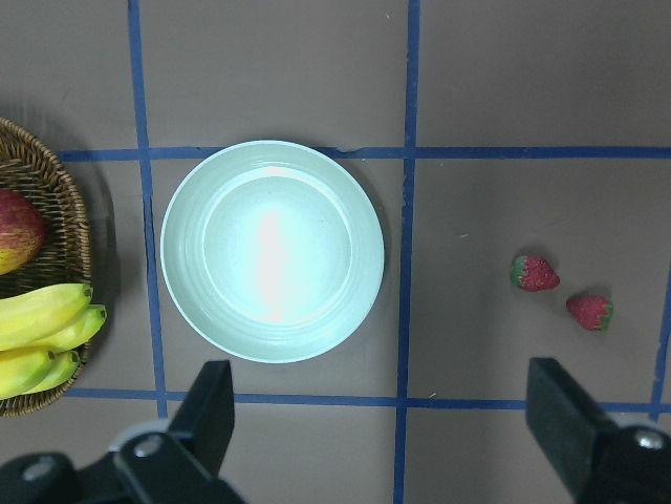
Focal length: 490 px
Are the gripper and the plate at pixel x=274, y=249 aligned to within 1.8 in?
no
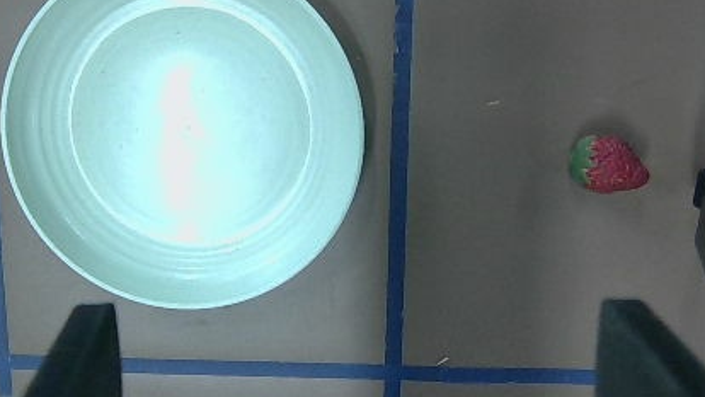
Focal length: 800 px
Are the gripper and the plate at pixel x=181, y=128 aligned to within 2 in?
no
